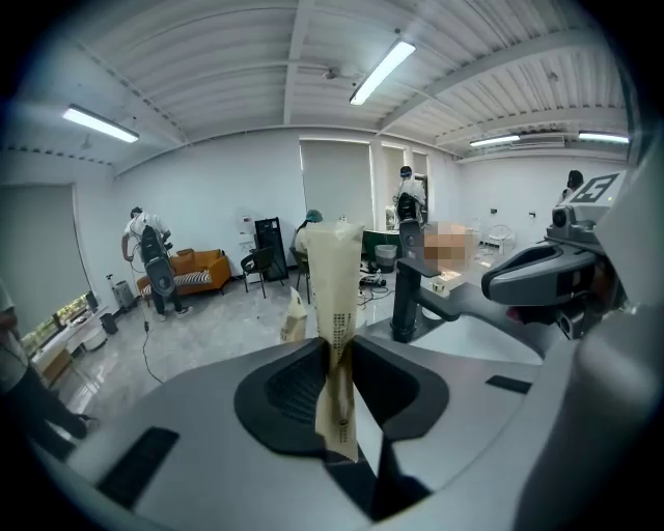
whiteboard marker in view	0
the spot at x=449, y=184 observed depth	3.70 m
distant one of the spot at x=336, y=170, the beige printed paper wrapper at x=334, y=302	the spot at x=336, y=170
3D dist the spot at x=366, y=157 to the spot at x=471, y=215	3.71 m
